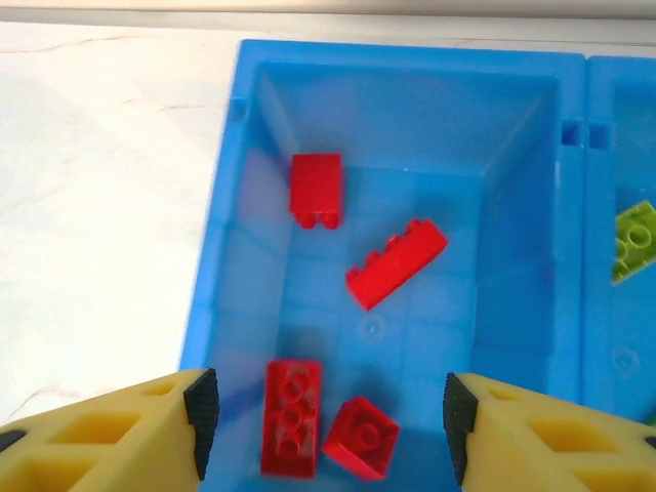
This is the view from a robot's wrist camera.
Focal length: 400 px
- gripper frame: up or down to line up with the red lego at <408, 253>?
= down
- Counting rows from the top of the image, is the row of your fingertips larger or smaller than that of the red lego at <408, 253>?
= Larger
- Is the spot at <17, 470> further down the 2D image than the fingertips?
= Yes
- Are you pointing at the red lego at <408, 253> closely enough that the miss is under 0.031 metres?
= No
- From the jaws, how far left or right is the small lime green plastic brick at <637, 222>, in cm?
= right 18.2
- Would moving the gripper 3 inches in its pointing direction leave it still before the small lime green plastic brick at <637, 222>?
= Yes
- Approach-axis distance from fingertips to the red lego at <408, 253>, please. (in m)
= 0.140
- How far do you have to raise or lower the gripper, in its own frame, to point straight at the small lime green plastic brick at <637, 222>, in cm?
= down 2.2
